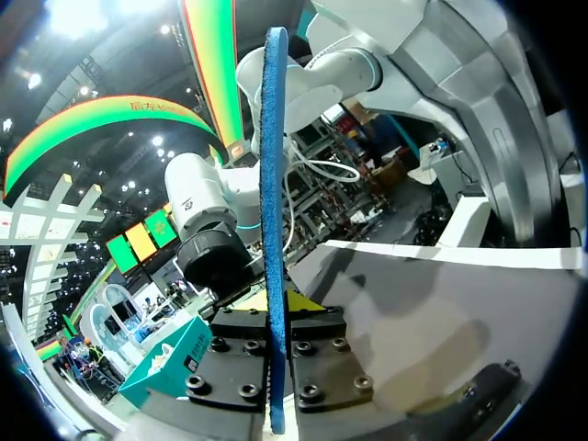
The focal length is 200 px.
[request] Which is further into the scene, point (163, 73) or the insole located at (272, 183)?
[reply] Point (163, 73).
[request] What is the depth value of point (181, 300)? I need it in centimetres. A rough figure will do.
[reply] 533 centimetres.
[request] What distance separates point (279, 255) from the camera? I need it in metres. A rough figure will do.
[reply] 0.08 metres.
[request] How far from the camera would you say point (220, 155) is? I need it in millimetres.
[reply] 6338 millimetres.
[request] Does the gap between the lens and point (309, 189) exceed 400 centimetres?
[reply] No.
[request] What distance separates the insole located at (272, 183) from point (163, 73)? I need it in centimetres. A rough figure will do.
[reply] 539 centimetres.
